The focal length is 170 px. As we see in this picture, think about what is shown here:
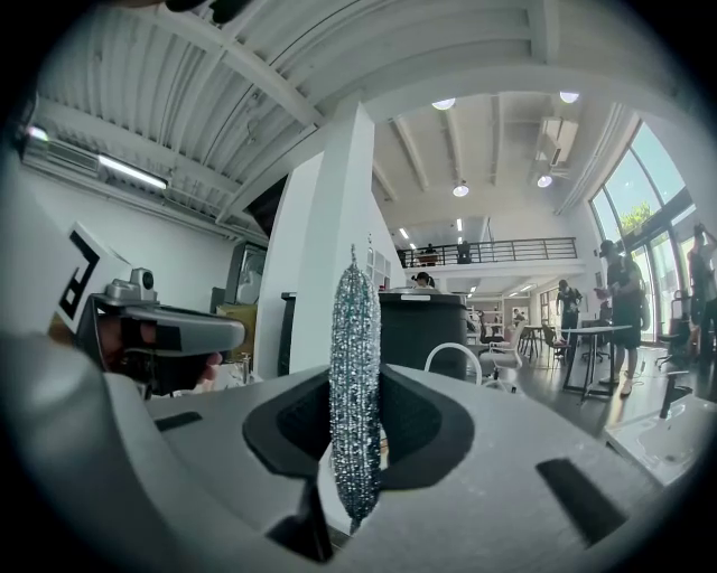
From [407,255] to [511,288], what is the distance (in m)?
4.220

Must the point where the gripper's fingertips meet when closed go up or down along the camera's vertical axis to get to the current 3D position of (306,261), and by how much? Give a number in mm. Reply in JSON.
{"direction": "up", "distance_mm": 135}

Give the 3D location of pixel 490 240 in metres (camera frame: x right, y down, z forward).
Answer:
(4.705, -1.471, 5.279)

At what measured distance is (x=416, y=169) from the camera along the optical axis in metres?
4.762

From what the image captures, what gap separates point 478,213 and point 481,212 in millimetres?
114

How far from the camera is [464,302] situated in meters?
0.711

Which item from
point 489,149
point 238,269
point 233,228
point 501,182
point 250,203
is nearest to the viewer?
point 238,269

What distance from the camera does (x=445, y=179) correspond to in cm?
503.3

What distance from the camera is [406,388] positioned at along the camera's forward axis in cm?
7.1

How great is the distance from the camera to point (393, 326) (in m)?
0.792

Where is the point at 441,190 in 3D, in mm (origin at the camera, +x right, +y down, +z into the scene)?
(2948, -3325, 5520)

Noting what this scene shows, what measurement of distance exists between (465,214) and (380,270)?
484.2cm

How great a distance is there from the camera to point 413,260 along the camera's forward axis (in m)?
6.692

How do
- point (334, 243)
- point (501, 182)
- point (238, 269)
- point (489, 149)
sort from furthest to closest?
point (501, 182) → point (489, 149) → point (238, 269) → point (334, 243)

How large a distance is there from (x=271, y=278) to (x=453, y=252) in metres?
6.487

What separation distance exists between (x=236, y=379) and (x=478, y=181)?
24.155 ft

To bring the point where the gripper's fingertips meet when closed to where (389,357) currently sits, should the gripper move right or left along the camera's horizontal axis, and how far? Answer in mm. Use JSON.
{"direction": "right", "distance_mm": 134}

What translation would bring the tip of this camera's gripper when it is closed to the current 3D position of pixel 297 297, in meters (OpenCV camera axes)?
(-0.281, 0.024, 0.603)

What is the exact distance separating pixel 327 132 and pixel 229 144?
1.267 meters

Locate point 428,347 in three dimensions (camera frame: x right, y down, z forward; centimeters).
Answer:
(30.5, 31.6, 72.3)

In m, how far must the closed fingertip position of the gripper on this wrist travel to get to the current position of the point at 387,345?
0.735

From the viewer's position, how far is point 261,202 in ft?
7.118

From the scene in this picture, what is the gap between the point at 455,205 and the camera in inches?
214.14

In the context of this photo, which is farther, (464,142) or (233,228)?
(464,142)

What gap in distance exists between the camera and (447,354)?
0.698 meters

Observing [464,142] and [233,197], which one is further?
[464,142]

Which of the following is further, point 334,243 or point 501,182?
point 501,182
